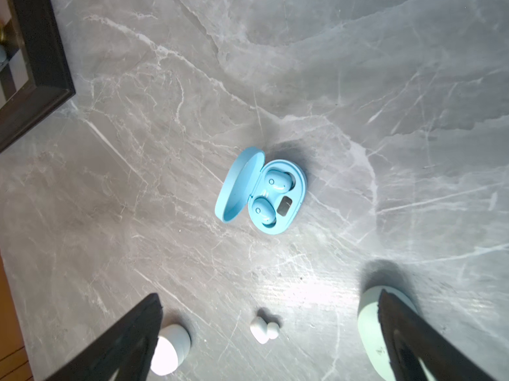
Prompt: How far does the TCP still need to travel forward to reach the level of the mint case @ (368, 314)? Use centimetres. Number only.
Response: 3

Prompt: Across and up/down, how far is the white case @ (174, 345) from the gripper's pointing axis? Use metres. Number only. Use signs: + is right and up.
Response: -0.11, -0.17

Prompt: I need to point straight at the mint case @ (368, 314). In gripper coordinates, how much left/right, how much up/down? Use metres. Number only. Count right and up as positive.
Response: 0.07, -0.06

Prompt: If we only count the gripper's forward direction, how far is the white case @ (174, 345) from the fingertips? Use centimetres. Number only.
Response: 8

